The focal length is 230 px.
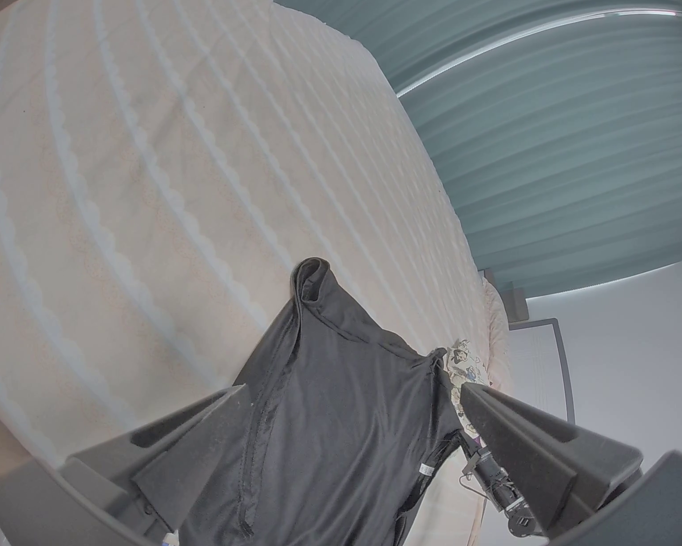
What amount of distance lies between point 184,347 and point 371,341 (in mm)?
266

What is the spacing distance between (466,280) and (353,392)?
0.90 m

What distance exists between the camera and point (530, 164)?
106.8 cm

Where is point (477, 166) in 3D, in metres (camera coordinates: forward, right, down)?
(1.245, 0.860, -0.684)

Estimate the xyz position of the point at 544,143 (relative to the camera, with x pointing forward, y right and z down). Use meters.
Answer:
(0.954, 1.193, -0.777)

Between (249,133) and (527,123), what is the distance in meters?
1.53

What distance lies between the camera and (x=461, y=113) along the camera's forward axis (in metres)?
1.11

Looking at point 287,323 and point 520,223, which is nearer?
point 287,323

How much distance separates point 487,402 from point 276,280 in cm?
24.4

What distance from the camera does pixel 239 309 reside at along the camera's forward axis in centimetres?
22.7

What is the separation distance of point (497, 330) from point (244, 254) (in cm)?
131.3

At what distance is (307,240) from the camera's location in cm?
32.1

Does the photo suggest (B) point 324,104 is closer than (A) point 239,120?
No

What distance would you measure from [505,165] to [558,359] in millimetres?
1257

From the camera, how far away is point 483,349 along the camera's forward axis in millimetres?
956

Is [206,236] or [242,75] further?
[242,75]

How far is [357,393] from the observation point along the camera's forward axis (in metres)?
0.32

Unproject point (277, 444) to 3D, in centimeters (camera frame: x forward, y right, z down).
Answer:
(21.0, -7.1, 18.6)

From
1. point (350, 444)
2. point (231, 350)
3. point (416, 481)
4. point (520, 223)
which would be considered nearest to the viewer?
point (231, 350)

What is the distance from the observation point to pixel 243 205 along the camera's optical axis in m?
0.26

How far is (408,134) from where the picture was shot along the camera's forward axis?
0.89m

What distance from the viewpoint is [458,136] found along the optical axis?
1.20 meters

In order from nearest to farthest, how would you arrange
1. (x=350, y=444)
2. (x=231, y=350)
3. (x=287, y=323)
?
(x=231, y=350) → (x=287, y=323) → (x=350, y=444)
